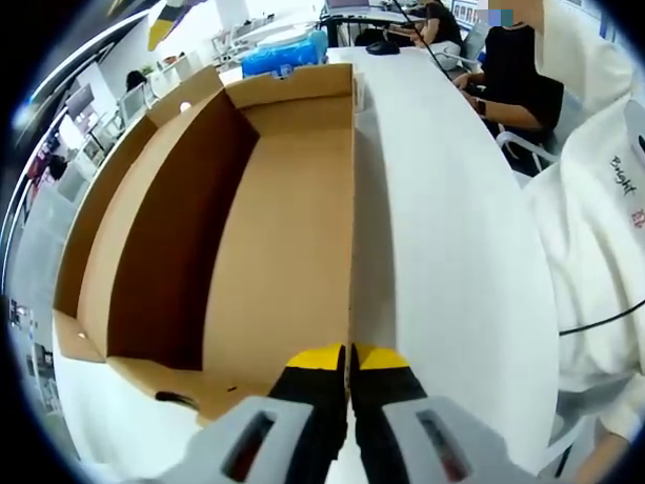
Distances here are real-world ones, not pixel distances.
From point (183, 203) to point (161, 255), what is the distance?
0.178 feet

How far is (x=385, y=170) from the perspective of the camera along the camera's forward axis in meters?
0.216

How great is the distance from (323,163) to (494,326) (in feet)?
0.773

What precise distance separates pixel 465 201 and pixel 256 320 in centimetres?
22.6

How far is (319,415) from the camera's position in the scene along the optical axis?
5.3cm

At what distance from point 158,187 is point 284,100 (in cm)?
16.6

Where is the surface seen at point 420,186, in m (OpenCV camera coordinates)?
(0.096, -0.056, 0.201)

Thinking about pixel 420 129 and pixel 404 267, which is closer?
pixel 404 267

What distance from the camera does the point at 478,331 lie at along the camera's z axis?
133mm

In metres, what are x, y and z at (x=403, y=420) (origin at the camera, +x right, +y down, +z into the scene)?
(0.022, 0.050, 0.044)

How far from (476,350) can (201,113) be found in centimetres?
34.7

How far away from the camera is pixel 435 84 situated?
0.306m

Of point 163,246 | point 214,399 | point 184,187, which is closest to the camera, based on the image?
point 214,399

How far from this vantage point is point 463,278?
0.509 ft

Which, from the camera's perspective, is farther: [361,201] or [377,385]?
[361,201]

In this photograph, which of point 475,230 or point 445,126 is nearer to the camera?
point 475,230

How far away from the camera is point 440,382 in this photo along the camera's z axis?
0.404ft

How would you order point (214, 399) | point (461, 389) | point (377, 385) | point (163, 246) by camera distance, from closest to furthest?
point (377, 385), point (214, 399), point (461, 389), point (163, 246)

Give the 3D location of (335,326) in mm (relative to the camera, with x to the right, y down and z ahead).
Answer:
(9, 64, 160)

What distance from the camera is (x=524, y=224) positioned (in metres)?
0.163

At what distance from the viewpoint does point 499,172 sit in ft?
0.647

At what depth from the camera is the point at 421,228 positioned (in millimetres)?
181
